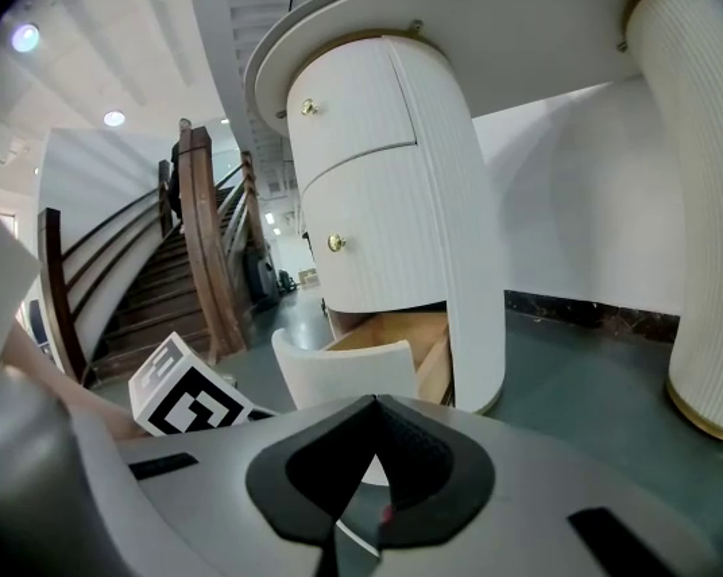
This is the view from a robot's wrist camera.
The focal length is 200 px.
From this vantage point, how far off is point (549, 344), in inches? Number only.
17.4
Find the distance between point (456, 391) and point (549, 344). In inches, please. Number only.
16.2
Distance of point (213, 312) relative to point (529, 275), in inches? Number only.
62.9
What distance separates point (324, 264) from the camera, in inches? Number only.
13.8
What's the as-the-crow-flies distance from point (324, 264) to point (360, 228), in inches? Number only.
4.1
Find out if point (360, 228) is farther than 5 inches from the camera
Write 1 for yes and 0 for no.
1
